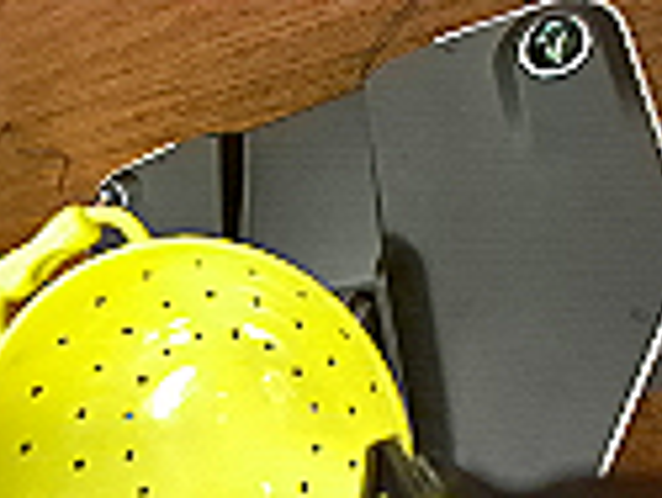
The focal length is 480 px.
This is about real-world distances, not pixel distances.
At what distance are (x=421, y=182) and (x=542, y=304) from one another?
14.7 cm

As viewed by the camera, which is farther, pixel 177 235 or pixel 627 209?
pixel 177 235

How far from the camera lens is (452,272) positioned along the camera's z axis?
408 mm

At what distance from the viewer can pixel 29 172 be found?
1005mm

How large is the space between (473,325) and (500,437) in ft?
0.282

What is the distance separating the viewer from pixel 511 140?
411mm

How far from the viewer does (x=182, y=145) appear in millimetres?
603

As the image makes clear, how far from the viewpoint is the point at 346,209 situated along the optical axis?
50.7 cm

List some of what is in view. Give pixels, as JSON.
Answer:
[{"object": "yellow perforated colander bowl", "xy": [166, 384]}]

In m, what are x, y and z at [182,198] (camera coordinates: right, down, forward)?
(-0.180, -0.061, 0.579)

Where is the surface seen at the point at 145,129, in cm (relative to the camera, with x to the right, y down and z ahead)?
(-34.7, -22.3, 89.2)

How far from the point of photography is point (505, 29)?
0.431 metres

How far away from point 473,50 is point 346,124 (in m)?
0.158

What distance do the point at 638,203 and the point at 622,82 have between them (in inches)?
3.96

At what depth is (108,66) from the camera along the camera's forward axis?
0.952 metres

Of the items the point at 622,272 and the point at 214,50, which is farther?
the point at 214,50

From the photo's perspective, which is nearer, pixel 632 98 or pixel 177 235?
pixel 632 98

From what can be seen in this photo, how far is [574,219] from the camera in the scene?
378 mm
